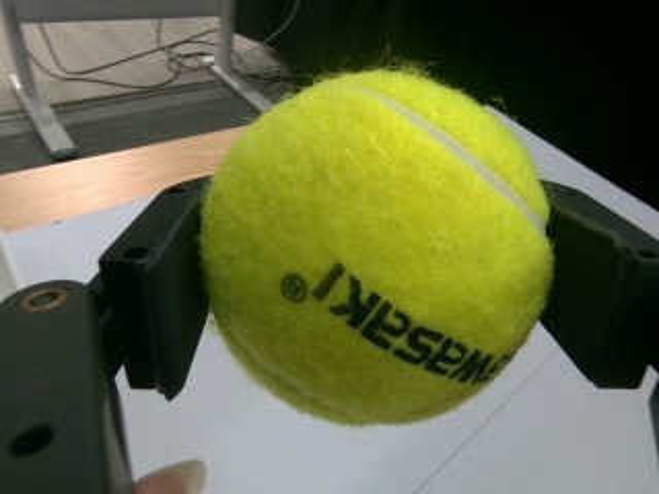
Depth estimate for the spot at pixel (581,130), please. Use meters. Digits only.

0.989

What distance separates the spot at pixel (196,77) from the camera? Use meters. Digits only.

2.067

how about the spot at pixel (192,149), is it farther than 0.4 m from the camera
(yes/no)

Yes.

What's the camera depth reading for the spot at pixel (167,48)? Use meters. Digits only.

2.195

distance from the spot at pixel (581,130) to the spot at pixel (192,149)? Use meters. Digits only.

0.890

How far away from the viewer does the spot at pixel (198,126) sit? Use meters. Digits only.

1.771

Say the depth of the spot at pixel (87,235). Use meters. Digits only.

0.339

